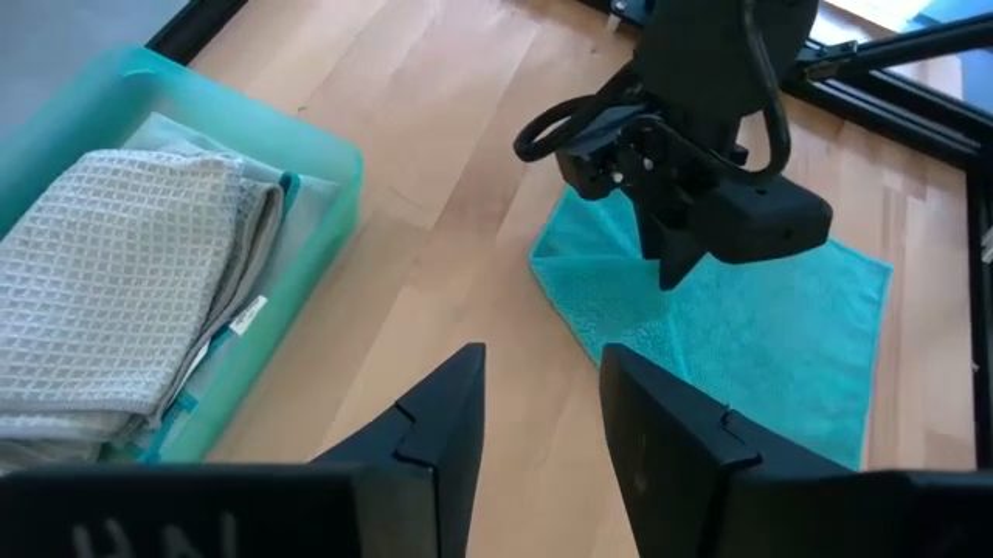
how far do the fingers have to go forward to get to the teal towel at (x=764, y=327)

Approx. 10.8 inches.

how far do the fingers have to go forward to get to the small white tag at (x=239, y=324)

Approx. 6.4 inches.

Lateral shift needed to align the end effector with the small white tag at (x=239, y=324)?

My estimate is 6.3 inches left.

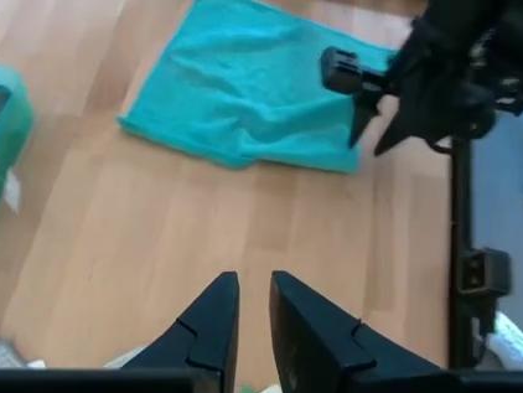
how far do the fingers have to go forward to get to the teal towel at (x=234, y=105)

Approx. 17.3 inches.

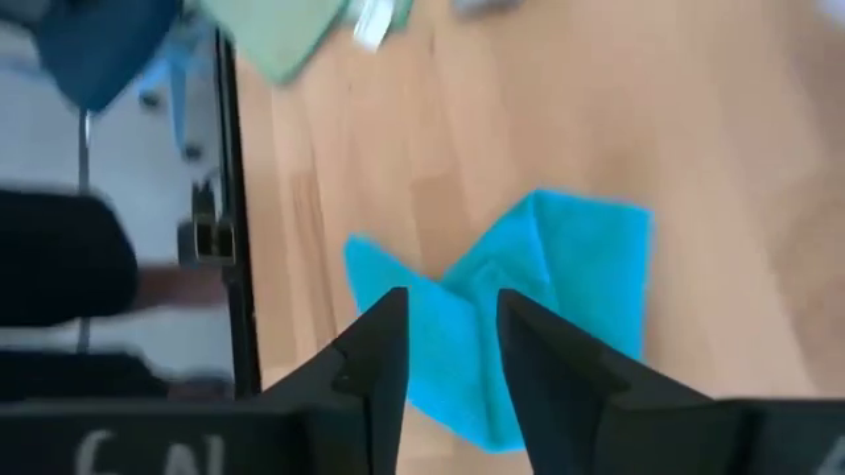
how far do the fingers have to go forward to get to the small white tag

Approx. 14.2 inches.

